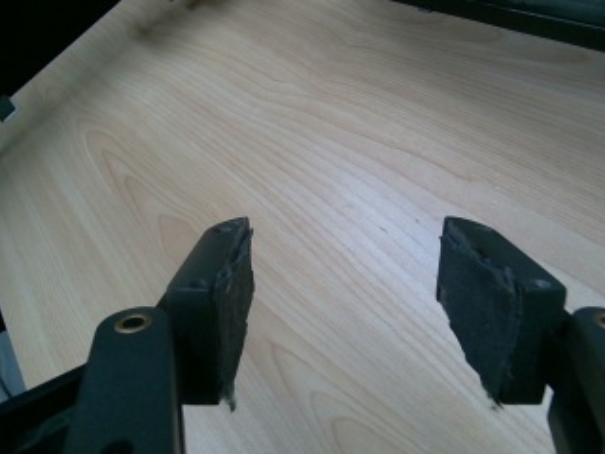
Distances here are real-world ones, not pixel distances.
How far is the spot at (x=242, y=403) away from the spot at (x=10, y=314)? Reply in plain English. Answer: Around 0.199 meters, point to point.
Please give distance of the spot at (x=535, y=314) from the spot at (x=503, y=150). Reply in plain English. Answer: roughly 0.163 meters
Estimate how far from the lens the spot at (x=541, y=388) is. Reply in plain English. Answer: It's 0.072 meters away.
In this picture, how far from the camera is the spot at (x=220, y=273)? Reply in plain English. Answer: Looks like 0.075 meters.
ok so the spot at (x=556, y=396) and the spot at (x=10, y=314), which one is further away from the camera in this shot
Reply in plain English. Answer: Looks like the spot at (x=10, y=314).
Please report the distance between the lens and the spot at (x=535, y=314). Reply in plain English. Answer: 0.068 meters or so.
